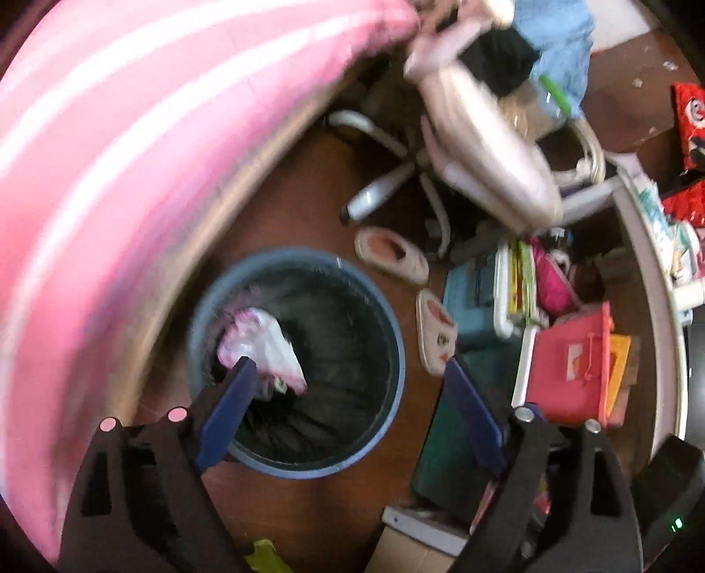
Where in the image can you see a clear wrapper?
(265, 348)

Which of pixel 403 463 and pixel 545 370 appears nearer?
pixel 545 370

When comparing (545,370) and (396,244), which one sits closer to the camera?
(545,370)

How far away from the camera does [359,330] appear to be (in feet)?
1.356

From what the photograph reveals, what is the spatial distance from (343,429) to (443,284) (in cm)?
73.3

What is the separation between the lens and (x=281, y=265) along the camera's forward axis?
30.9 cm

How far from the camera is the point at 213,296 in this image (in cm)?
26.1

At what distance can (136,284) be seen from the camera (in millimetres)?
171

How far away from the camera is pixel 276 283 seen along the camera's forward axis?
0.356 m

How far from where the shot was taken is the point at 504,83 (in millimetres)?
469

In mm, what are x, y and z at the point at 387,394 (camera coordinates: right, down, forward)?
(54, 152, 364)

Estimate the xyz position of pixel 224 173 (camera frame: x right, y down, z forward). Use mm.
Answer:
(-132, -120, 249)

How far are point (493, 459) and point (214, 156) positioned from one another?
264mm

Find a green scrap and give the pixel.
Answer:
(265,558)

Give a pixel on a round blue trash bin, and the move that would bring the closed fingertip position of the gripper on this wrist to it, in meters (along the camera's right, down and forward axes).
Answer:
(399, 353), offset (0.069, 0.055, 0.230)

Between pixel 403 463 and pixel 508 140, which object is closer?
pixel 508 140

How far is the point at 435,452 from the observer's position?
717 millimetres

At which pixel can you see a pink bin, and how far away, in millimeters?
(569, 370), 442 millimeters

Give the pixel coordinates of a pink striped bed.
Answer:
(110, 154)

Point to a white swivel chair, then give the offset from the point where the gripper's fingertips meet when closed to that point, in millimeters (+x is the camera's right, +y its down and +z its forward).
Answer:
(485, 168), offset (233, -239, 260)

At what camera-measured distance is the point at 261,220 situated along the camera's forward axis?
0.621 m

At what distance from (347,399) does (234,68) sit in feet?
1.543

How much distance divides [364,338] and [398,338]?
0.066 metres
